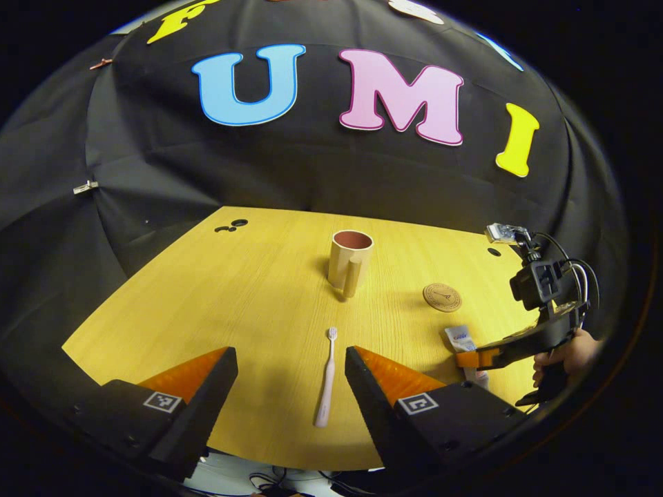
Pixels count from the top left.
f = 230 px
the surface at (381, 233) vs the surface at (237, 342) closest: The surface at (237, 342).
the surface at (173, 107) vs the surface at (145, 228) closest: The surface at (173, 107).
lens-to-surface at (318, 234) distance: 631mm.
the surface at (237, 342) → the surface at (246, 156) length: 613mm.
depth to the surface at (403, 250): 586mm.
